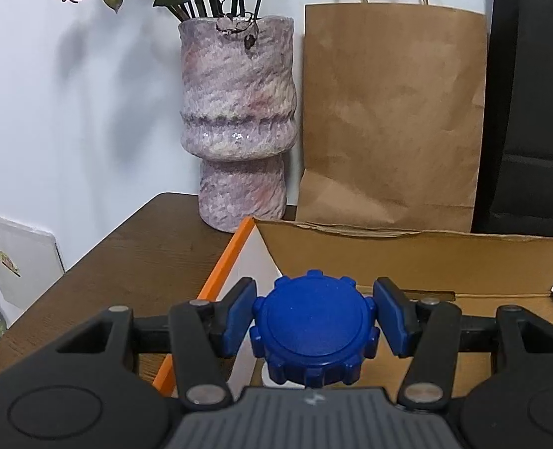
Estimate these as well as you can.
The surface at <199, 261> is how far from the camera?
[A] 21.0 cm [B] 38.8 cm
[B] 38.8 cm
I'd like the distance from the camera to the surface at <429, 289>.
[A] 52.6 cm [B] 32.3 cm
[B] 32.3 cm
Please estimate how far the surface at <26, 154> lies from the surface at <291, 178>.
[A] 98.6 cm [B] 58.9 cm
[B] 58.9 cm
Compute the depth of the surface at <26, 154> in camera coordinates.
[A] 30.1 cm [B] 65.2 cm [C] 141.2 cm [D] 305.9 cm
[B] 65.2 cm
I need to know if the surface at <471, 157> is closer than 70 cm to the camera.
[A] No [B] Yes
[B] Yes
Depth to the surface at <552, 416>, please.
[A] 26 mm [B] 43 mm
[B] 43 mm
